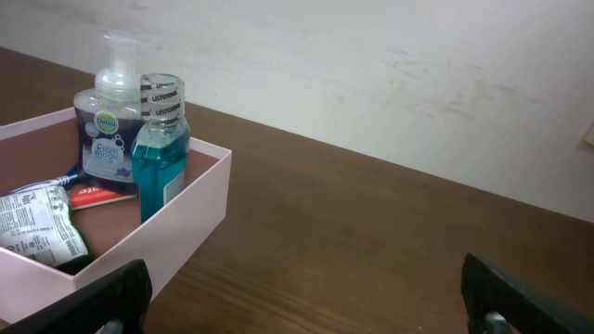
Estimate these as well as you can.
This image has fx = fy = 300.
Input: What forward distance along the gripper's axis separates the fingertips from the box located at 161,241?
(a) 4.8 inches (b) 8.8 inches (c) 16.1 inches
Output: (a) 4.8 inches
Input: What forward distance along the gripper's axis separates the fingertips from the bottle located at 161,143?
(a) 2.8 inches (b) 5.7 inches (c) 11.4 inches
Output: (b) 5.7 inches
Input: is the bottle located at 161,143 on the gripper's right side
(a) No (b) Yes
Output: (a) No
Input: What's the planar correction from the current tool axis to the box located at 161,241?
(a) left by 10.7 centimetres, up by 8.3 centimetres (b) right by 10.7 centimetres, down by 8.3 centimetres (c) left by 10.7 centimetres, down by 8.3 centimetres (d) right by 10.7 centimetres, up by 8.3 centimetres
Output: (c) left by 10.7 centimetres, down by 8.3 centimetres
